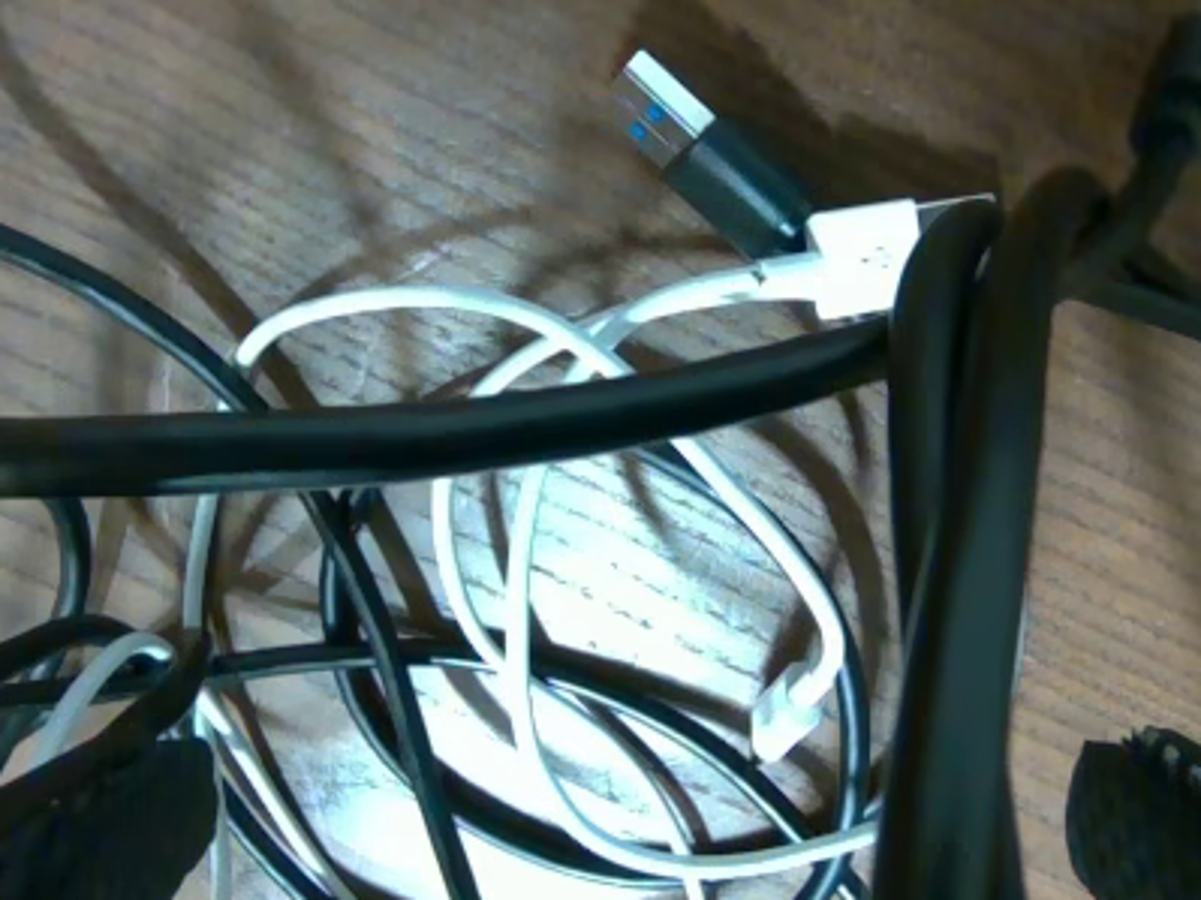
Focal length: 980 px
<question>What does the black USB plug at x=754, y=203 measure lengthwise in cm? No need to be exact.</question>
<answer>3 cm</answer>
